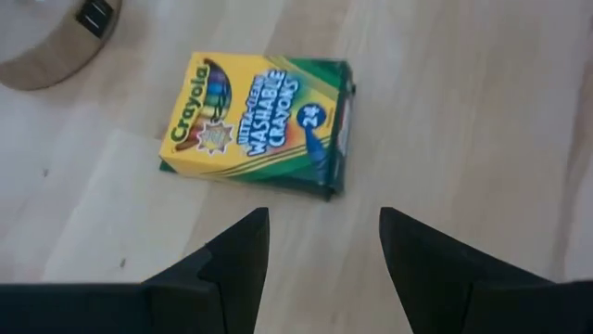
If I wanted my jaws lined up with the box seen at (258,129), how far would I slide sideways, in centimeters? left: 3.3 cm
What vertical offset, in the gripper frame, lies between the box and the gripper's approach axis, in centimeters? up: 2.0 cm
